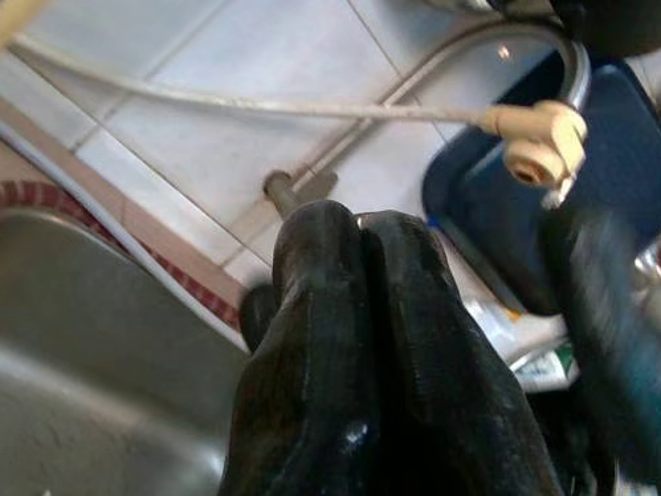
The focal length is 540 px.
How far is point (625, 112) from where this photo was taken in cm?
54.6

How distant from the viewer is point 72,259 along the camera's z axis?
0.40 meters

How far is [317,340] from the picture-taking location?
0.206ft

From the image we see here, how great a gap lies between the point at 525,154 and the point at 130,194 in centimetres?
33.9

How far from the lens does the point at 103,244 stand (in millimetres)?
413

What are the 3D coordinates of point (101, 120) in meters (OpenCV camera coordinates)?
(-0.194, -0.108, 0.441)

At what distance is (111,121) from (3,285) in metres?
0.16

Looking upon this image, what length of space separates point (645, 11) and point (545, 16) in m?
0.07

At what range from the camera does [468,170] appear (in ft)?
1.78

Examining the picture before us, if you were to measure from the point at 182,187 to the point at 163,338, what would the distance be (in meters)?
0.14

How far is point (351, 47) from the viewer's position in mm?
487

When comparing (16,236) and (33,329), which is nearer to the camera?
(16,236)

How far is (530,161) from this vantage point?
0.37 meters

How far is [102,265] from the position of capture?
16.52 inches

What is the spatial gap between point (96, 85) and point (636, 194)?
0.56 meters

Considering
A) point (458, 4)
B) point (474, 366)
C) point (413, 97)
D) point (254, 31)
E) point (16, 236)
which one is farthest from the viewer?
point (413, 97)

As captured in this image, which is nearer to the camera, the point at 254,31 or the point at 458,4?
the point at 458,4

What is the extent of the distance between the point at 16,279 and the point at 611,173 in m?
0.57

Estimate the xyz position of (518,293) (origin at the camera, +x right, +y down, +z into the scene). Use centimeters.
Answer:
(21.1, 5.1, 60.9)

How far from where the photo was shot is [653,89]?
2.045 feet

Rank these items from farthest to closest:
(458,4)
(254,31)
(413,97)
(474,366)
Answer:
(413,97) > (254,31) > (458,4) > (474,366)

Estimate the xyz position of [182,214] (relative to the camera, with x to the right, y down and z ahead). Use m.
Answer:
(-0.145, -0.033, 0.514)

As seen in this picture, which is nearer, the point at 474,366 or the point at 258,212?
the point at 474,366
